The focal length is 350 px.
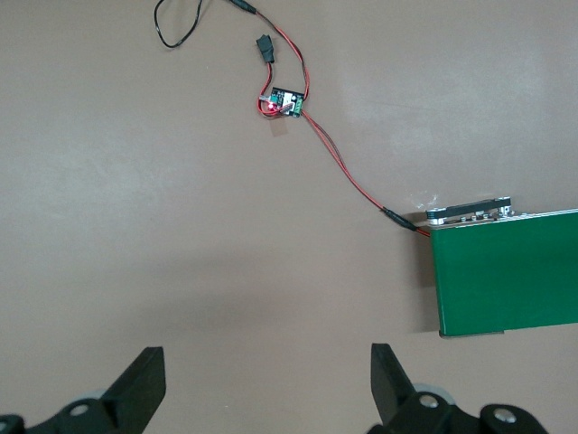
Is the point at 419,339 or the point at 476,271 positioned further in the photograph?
the point at 419,339

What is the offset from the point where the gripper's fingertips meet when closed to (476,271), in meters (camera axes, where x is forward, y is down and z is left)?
(0.298, 0.005, -0.256)

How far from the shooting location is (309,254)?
54.9 cm

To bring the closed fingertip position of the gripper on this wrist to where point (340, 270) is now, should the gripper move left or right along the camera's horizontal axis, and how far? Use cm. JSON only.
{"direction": "right", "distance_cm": 8.6}

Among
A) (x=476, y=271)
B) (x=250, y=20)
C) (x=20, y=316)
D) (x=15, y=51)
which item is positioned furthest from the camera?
(x=20, y=316)

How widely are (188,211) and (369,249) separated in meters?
0.29

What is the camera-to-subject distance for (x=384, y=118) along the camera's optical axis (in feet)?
1.70

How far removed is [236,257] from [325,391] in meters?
0.27

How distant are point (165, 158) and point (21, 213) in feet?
0.89

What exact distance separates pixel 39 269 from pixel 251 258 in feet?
1.21

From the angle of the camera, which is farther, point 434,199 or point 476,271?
point 434,199

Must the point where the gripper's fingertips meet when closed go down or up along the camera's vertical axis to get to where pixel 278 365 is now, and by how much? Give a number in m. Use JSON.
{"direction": "down", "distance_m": 0.175}

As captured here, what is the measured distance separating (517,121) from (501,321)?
11.18 inches

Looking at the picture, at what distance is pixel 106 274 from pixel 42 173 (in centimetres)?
19.5

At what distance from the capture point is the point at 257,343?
57.2 cm

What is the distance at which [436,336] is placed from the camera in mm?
546

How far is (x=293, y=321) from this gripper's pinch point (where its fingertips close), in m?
0.41

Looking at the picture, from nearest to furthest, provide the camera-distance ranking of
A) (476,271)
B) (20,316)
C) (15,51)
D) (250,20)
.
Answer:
(476,271) → (250,20) → (15,51) → (20,316)

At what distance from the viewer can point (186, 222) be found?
560mm

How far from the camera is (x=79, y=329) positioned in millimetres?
595

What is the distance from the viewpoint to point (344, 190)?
1.750 feet

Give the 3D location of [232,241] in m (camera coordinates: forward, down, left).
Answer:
(0.557, 0.033, 0.094)

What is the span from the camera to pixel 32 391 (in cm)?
61.5

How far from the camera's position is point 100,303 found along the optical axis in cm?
58.7

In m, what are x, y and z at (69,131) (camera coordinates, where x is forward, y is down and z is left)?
(0.559, -0.144, 0.359)

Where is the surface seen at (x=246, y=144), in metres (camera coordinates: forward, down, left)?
(0.539, -0.118, 0.070)

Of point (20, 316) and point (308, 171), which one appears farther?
point (20, 316)
